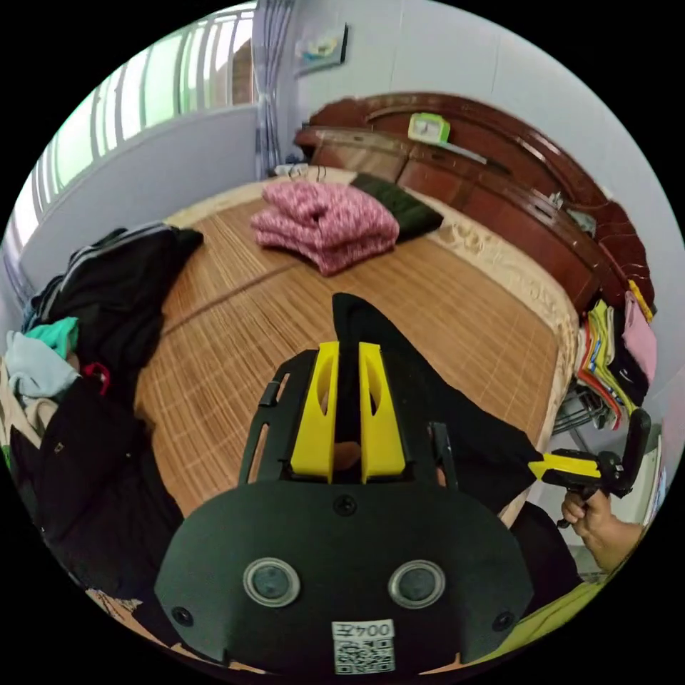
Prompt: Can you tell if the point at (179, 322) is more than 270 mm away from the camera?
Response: yes

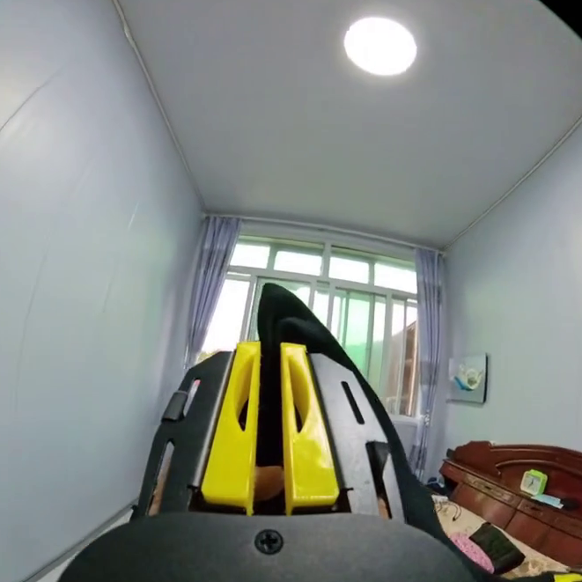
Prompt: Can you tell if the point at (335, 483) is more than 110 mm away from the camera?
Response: no

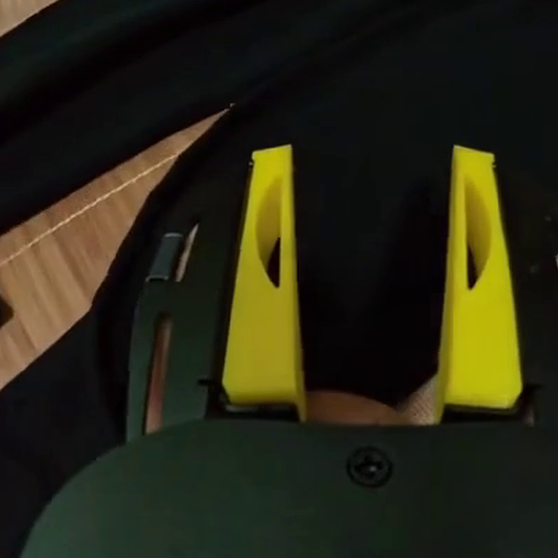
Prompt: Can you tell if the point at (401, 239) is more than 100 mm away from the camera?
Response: yes

